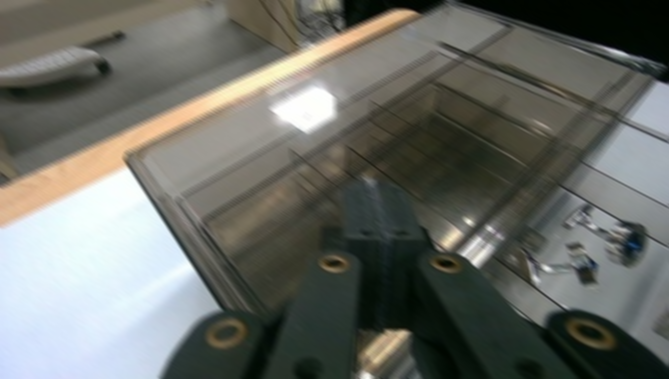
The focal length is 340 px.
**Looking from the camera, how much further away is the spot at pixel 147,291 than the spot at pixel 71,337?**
Around 3.2 cm.

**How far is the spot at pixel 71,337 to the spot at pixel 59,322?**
Around 1.3 cm.

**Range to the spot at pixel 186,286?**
Around 22.9 cm.

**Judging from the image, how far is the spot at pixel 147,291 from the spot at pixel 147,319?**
Around 2.0 cm.

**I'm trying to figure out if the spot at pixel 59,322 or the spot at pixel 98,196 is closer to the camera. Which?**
The spot at pixel 59,322.

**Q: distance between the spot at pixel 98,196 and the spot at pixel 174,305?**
Around 12.0 cm.

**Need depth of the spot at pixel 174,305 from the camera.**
Around 21.8 cm.

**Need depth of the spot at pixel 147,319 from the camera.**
Around 20.6 cm.

